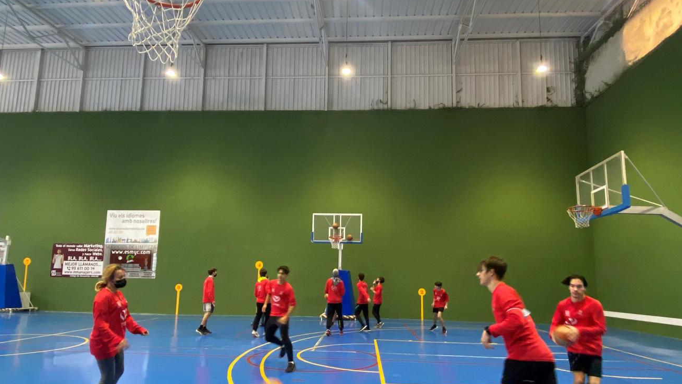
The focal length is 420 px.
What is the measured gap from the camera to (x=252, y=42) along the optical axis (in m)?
20.4

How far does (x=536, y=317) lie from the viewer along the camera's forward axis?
17.3m

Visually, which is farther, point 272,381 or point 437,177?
point 437,177

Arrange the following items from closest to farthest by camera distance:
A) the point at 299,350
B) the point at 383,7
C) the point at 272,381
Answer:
the point at 272,381 < the point at 299,350 < the point at 383,7

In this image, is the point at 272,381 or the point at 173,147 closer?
the point at 272,381

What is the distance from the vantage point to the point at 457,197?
18703 mm

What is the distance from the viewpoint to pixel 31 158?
20121 millimetres

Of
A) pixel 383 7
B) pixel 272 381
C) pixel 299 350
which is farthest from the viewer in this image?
pixel 383 7

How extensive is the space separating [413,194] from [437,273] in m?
3.61

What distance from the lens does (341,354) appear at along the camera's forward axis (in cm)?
952

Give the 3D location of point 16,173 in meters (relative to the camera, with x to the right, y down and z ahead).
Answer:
(-15.40, -0.82, 20.07)

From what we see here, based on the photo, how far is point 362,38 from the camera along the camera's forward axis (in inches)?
787

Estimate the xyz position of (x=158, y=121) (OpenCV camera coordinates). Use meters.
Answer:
(-8.64, -3.28, 20.18)

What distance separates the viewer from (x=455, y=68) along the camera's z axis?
64.7 feet

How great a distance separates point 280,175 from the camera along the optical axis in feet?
63.8

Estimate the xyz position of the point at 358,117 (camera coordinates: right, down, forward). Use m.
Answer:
(0.79, -3.34, 19.75)

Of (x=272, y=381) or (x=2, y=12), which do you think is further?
(x=2, y=12)

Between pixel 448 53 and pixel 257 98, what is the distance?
906 cm

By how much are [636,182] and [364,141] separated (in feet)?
34.6

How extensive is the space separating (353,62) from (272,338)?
15.2 m

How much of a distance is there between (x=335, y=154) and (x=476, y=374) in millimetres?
13082

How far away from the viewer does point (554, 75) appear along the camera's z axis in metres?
19.4

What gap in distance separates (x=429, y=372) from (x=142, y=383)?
505 centimetres
